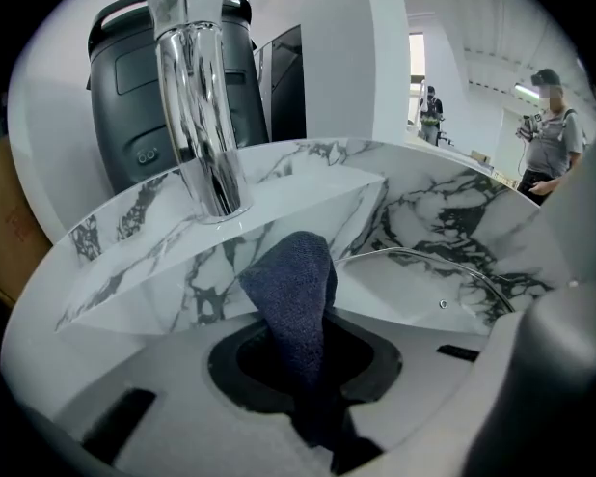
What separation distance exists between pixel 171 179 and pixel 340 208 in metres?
0.158

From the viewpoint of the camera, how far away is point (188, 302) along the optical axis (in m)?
0.084

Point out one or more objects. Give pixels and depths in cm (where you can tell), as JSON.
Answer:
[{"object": "glass pot lid", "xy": [416, 285]}, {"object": "chrome faucet", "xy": [200, 116], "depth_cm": 6.1}, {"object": "dark blue cloth", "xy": [292, 285], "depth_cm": 8.0}]

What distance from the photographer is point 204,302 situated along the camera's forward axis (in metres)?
0.093

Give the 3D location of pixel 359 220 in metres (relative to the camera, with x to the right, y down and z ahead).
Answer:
(0.075, -0.022, 0.169)

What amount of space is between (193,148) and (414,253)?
269mm

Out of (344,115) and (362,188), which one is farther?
(344,115)

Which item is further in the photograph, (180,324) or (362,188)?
(362,188)

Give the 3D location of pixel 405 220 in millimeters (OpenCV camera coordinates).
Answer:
(149, -24, 174)

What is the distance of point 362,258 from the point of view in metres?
0.224

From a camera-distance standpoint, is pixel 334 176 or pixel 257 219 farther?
pixel 334 176

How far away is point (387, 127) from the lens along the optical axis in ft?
0.857

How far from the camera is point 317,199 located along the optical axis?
115mm

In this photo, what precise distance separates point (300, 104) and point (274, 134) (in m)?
0.239

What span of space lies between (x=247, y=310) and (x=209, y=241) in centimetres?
8.5

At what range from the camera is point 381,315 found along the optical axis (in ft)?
0.505

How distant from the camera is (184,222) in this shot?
3.98 inches

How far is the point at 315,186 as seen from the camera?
0.137m
